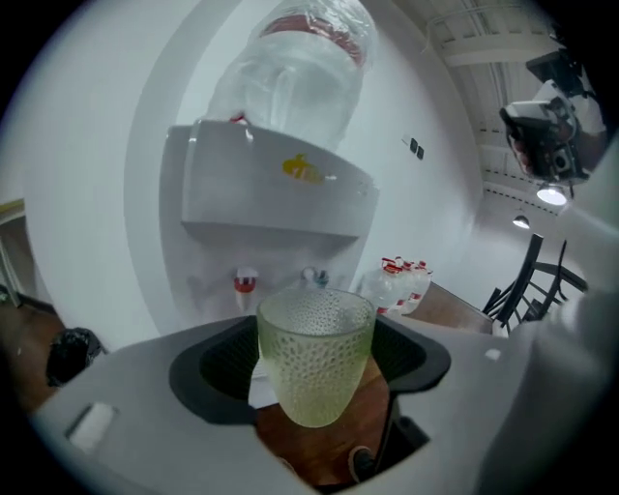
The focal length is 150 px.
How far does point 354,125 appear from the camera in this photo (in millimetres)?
662

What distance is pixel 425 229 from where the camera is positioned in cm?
138.7

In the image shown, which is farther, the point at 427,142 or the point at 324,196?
the point at 427,142

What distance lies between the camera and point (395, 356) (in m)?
0.064

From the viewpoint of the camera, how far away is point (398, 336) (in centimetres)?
6.4

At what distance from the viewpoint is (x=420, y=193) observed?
1147 millimetres

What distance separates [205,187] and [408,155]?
54.06 inches

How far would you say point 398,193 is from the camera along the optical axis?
1.008m

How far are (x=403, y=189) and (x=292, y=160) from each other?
121.1cm

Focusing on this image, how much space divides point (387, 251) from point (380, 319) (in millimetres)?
1225

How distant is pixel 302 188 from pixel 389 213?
105.1cm

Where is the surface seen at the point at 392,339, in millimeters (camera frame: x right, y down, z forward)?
(46, 54, 69)

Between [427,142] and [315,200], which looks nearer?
[315,200]

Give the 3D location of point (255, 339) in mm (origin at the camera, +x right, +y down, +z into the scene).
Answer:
(-37, 63, 84)

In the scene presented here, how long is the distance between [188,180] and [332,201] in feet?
0.583

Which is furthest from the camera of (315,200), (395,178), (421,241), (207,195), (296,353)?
(421,241)

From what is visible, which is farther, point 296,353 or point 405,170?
point 405,170

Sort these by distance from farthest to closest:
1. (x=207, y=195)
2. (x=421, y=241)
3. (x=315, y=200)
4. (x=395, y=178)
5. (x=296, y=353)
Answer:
1. (x=421, y=241)
2. (x=395, y=178)
3. (x=315, y=200)
4. (x=207, y=195)
5. (x=296, y=353)

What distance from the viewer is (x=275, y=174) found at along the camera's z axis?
15.3 centimetres

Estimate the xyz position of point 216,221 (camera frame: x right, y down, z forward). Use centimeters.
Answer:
(-10.5, -2.7, 14.4)

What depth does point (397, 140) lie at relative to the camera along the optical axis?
2.738 ft

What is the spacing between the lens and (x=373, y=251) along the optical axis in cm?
106.8

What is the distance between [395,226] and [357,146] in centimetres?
70.4
